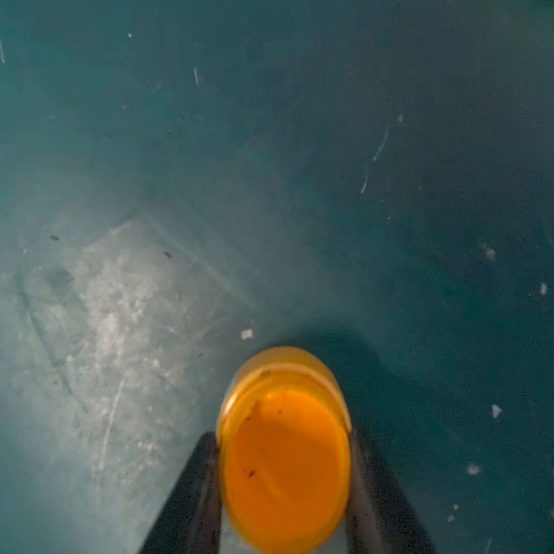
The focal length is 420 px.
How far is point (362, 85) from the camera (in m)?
0.127
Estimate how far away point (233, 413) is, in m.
0.089
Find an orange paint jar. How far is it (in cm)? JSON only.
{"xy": [285, 415], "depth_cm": 8.6}
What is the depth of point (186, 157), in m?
0.126
